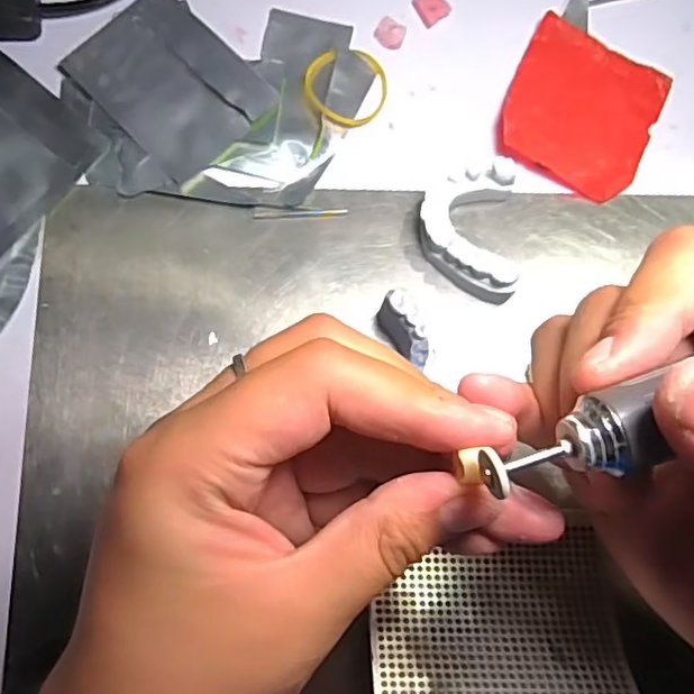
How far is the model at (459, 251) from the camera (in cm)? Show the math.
Endpoints: (496, 156), (496, 305)
Physical span ≈ 6.8 cm
Span in the image = 305 - 156 = 149 px
Focal length ≈ 640 px
Distance = focal length · physical span / span in the image = 640 · 6.8 / 149 = 29.2 cm
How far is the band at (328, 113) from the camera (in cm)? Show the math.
Endpoints: (303, 90), (388, 90)
Physical span ≈ 4.1 cm
Span in the image = 388 - 303 = 85 px
Distance = focal length · physical span / span in the image = 640 · 4.1 / 85 = 30.9 cm
